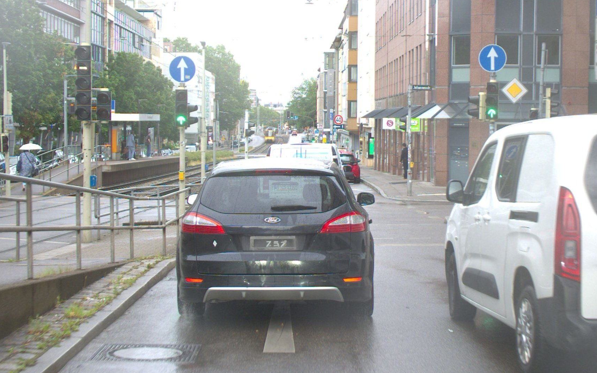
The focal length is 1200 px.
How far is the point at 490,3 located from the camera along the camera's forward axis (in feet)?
148

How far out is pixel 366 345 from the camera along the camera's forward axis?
991cm

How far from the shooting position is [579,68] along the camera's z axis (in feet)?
149

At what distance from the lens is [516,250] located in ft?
28.7

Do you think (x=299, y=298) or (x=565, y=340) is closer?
(x=565, y=340)

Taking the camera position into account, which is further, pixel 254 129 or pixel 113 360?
pixel 254 129

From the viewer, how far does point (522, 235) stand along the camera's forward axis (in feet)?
27.8

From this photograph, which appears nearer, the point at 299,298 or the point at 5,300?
the point at 5,300

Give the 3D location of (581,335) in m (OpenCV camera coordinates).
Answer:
(1.73, 0.91, 7.37)

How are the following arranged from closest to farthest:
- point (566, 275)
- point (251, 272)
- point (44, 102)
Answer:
point (566, 275) < point (251, 272) < point (44, 102)

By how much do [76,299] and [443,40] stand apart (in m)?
39.5

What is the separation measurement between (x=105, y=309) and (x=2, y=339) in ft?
7.11

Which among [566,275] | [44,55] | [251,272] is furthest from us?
[44,55]

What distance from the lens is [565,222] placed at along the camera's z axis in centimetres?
753

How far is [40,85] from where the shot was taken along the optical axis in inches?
2865

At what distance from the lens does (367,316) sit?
10104 mm

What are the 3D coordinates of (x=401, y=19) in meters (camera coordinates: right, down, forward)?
(6.13, -9.86, 71.33)

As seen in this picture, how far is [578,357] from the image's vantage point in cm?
799

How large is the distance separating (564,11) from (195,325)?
122 ft

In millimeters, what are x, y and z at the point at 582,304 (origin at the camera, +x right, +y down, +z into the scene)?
(1757, 724, 7433)

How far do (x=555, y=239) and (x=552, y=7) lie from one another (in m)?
39.0

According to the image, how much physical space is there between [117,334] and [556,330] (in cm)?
415

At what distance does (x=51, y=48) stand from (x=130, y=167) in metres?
18.6
